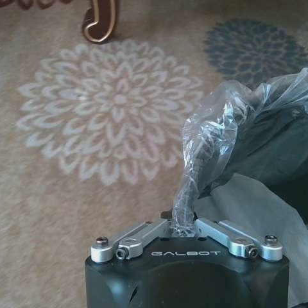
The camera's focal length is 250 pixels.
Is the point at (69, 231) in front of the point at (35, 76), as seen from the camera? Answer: Yep
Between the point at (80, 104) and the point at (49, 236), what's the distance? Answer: 0.30 m
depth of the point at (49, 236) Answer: 0.44 m
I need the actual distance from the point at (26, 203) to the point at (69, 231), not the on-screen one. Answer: 0.10 m
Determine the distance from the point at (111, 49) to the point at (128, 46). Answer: 0.05 m
